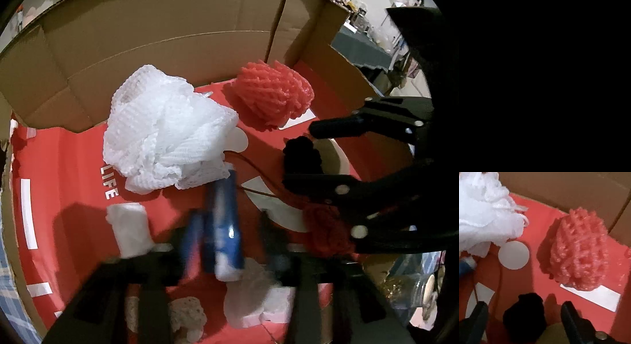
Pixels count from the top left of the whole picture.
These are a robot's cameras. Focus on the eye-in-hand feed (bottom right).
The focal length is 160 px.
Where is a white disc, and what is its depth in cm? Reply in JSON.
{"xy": [513, 255], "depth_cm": 16.2}
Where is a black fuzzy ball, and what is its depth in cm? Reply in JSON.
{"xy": [525, 324], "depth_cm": 11.3}
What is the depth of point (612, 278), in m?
0.151
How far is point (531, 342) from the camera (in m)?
0.127
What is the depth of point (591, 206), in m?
0.150
